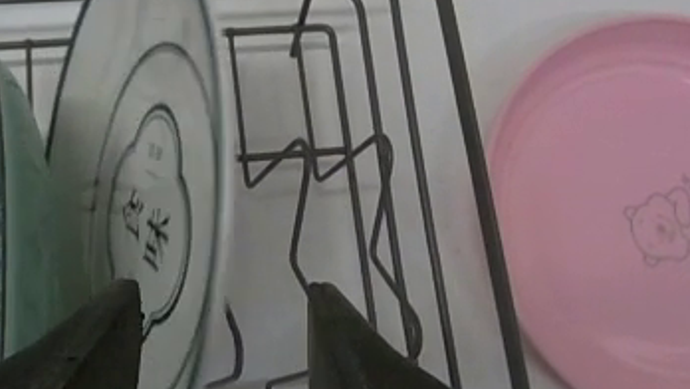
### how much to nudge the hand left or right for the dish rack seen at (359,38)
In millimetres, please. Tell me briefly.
About 58mm to the right, I think.

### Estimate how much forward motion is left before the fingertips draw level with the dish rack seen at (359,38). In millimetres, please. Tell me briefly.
Around 229mm forward.

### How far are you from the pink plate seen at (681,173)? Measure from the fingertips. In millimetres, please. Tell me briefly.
The pink plate seen at (681,173) is 313mm away.

